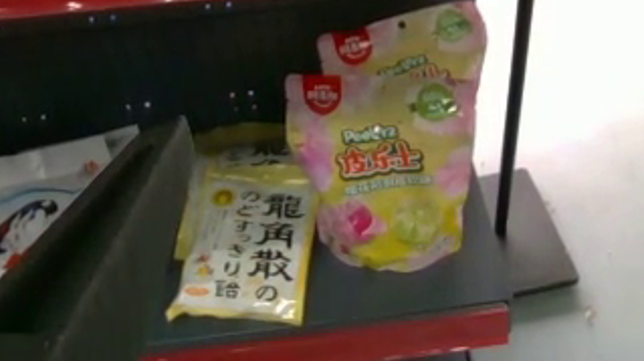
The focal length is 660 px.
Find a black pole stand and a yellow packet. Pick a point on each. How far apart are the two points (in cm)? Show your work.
Black pole stand: pixel (544, 271), depth ~ 125.7 cm
Yellow packet: pixel (378, 130), depth ~ 59.6 cm
Difference in the image plane ~ 37.8 cm
Depth difference = 125.7 - 59.6 = 66.1 cm
Straight-line distance = sqrt(difference in the image plane**2 + depth difference**2) = sqrt(37.8**2 + 66.1**2) = 76.1 cm
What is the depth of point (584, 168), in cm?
145.6
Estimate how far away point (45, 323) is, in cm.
7.9
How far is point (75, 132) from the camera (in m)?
0.81
